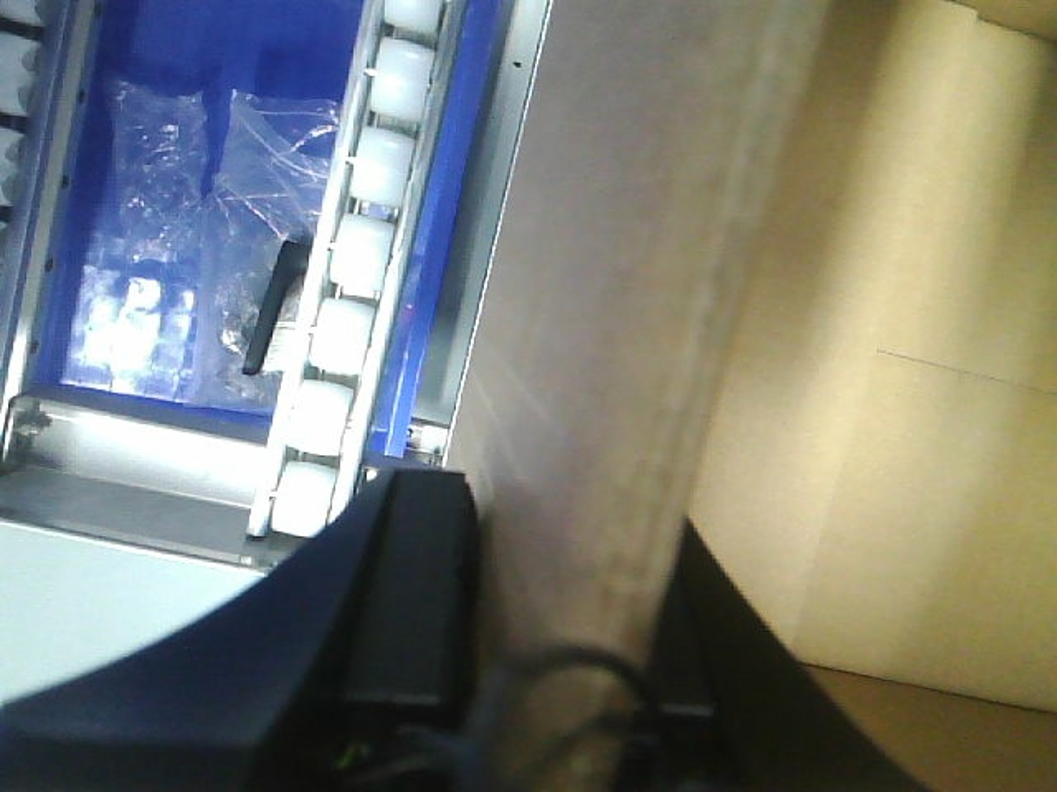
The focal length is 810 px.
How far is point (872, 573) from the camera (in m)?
0.338
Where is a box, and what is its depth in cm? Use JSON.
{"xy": [611, 330], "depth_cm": 7.6}
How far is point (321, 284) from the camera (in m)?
0.346
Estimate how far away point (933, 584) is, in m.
0.343
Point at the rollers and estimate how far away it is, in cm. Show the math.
Location: (350, 248)
Opposite edges: (350, 296), (368, 221)
Apparent span = √((368 - 350)² + (296 - 221)²) = 77 px
Real span ≈ 3.3 cm
Depth = focal length × real span / apparent span = 810 × 3.3 / 77 = 34.7 cm
